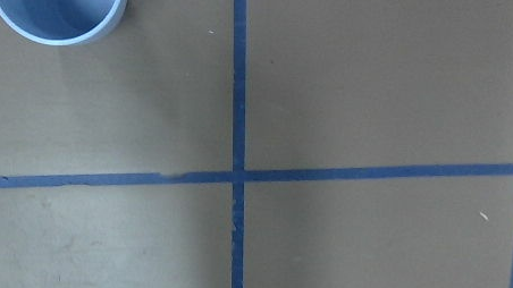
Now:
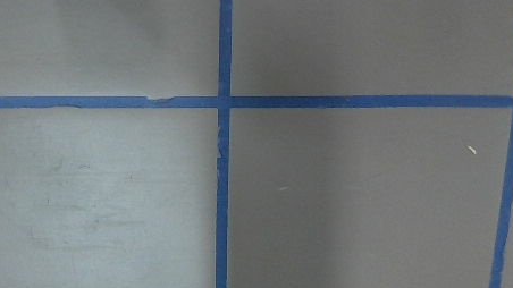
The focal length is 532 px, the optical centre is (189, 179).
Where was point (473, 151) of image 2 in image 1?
[485, 216]
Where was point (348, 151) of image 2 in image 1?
[362, 221]
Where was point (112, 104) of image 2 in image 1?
[125, 181]
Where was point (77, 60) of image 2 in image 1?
[88, 138]
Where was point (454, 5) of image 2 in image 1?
[464, 78]
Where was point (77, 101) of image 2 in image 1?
[89, 179]
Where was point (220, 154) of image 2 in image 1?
[235, 227]
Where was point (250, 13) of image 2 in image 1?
[263, 89]
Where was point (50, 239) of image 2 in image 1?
out of view
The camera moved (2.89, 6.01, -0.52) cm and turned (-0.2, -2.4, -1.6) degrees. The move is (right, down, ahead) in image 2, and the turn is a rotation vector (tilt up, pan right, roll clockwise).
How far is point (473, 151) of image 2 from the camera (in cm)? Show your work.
Same point in image 1: (485, 216)
Lens distortion: small
Corrected for the turn = (485, 216) rotated by (0.2, 2.4, 1.6) degrees = (514, 224)
Parallax in y = 224 − 151 = 73 px
Pixels from centre = 224 − 179 = 45 px
Depth = (focal length × move down − pixels from centre × move ahead) ÷ parallax = (532 × 6.01 − 45 × (-0.52)) ÷ 73 = (3197.32 − (-23.4)) ÷ 73 = 3220.72 ÷ 73 = 44.1 cm
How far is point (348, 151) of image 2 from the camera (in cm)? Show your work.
Same point in image 1: (362, 221)
Lens distortion: small
Corrected for the turn = (362, 221) rotated by (0.2, 2.4, 1.6) degrees = (386, 225)
Parallax in y = 225 − 151 = 74 px
Pixels from centre = 225 − 179 = 46 px
Depth = (focal length × move down − pixels from centre × move ahead) ÷ parallax = (532 × 6.01 − 46 × (-0.52)) ÷ 74 = (3197.32 − (-23.92)) ÷ 74 = 3221.24 ÷ 74 = 43.5 cm
